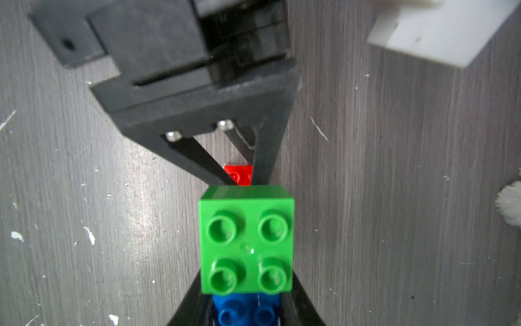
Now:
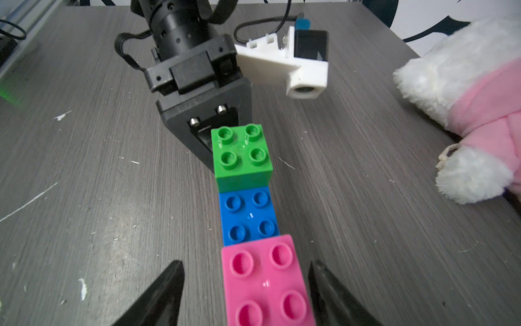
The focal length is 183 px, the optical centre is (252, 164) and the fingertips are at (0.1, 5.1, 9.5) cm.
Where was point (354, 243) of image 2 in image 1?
[360, 238]
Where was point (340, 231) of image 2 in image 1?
[351, 225]
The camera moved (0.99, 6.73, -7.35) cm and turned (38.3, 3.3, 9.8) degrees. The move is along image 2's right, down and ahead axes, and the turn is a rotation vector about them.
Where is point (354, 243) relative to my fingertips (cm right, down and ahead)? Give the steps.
Match in image 1: (360, 238)
Lens distortion: small
Without the rotation = (360, 238) rotated by (-38.3, -3.3, -9.8) degrees = (451, 423)
Disparity in y = 423 - 243 = 180 px
Pixels from centre = 423 - 164 = 259 px
Depth = (focal length * move down - pixels from centre * move ahead) / disparity = (183 * 6.73 - 259 * (-7.35)) / 180 = (1231.59 - (-1903.65)) / 180 = 3135.24 / 180 = 17.4 cm
Right of the camera ≈ 9.8 cm
Down from the camera ≈ 7.0 cm
From the fingertips = (right, down, depth) - fingertips = (9.8, 7.0, 17.4) - (0.1, 5.1, 9.5) = (9.7, 1.9, 7.9) cm
Between the fingers? no
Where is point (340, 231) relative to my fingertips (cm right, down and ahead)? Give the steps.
Match in image 1: (351, 225)
Lens distortion: small
Without the rotation = (351, 225) rotated by (-38.3, -3.3, -9.8) degrees = (422, 394)
Disparity in y = 394 - 231 = 163 px
Pixels from centre = 394 - 164 = 230 px
Depth = (focal length * move down - pixels from centre * move ahead) / disparity = (183 * 6.73 - 230 * (-7.35)) / 163 = (1231.59 - (-1690.5)) / 163 = 2922.09 / 163 = 17.9 cm
Right of the camera ≈ 8.7 cm
Down from the camera ≈ 6.1 cm
From the fingertips = (right, down, depth) - fingertips = (8.7, 6.1, 17.9) - (0.1, 5.1, 9.5) = (8.6, 1.0, 8.4) cm
Between the fingers? no
